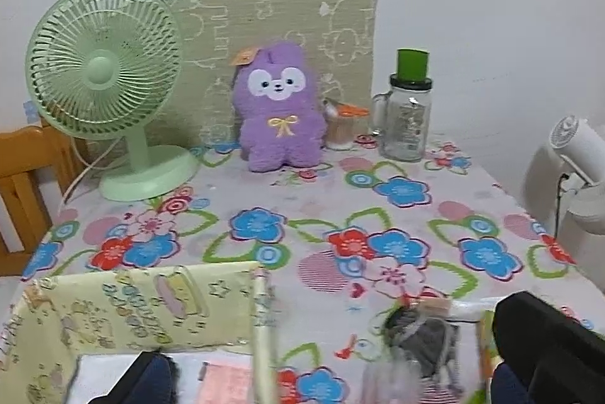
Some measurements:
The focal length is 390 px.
<question>Direction check: does moving the small cup to the green desk fan located at [108, 83] mean going left or right in the image? Format: JSON</question>
<answer>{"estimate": "left"}</answer>
<question>What horizontal direction, left or right, takes the purple plush toy to the white fan located at [603, 176] in this picture? Format: JSON</question>
<answer>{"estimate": "right"}</answer>
<question>The white fan located at [603, 176] stays put while the green desk fan located at [108, 83] is moved to it. Is that move closer to the camera or farther from the camera? Format: JSON</question>
<answer>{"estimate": "farther"}</answer>
<question>If the robot picked up the green lid, would it need to carry it left or right to reach the purple plush toy? Format: JSON</question>
<answer>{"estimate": "left"}</answer>
<question>How does the small cup compare with the green desk fan located at [108, 83] in distance from the camera? Answer farther or closer. Format: JSON</question>
<answer>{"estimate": "farther"}</answer>
<question>quick one: in the image, would the white fan located at [603, 176] go down or up to get to the purple plush toy? Format: JSON</question>
<answer>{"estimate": "up"}</answer>
<question>Hey, quick question: would the purple plush toy be narrow enough for the gripper if the fingers open to 0.2 m? Format: JSON</question>
<answer>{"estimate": true}</answer>
